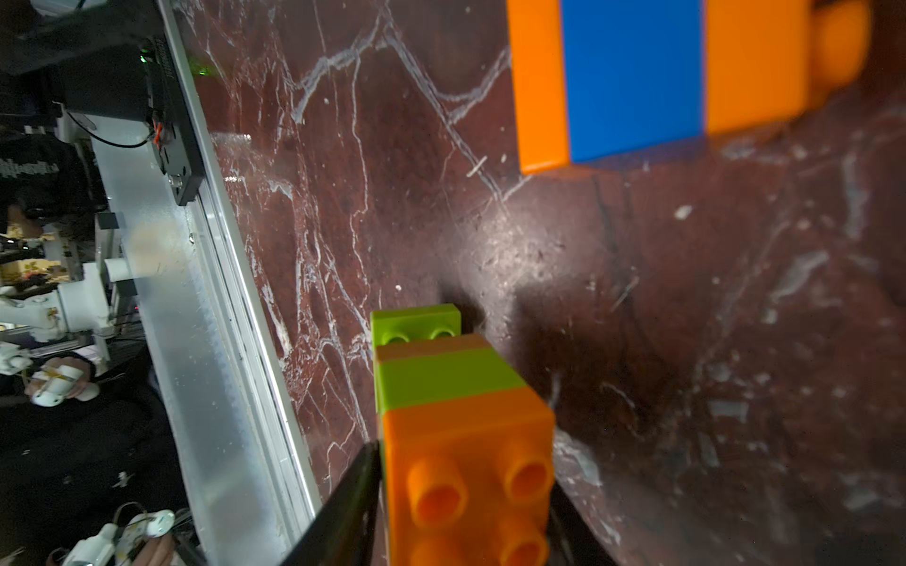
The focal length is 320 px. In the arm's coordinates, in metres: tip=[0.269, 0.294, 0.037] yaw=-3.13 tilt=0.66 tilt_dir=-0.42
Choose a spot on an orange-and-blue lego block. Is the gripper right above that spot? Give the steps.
Orange-and-blue lego block: at (637, 75)
Spot straight below the gripper: (493, 409)
Offset right in the picture ≈ 0.040 m
Offset up in the picture ≈ 0.088 m
Picture right, in the arm's axes = (cos(yaw), sin(yaw)) = (cos(-3.13), sin(-3.13)) = (-1.000, -0.012)
Picture up, in the arm's axes = (-sin(yaw), cos(yaw)) = (0.012, -1.000)
Move = offset right × picture right + offset up × picture up = 0.040 × (-1.000, -0.012) + 0.088 × (0.012, -1.000) = (-0.039, -0.088) m
Target = tip + move = (0.269, 0.294) + (-0.039, -0.088) = (0.230, 0.206) m
Length of the move = √((-0.039)² + (-0.088)²) = 0.096 m
Lined up (within 0.02 m)? 0.096 ≥ 0.02, so no
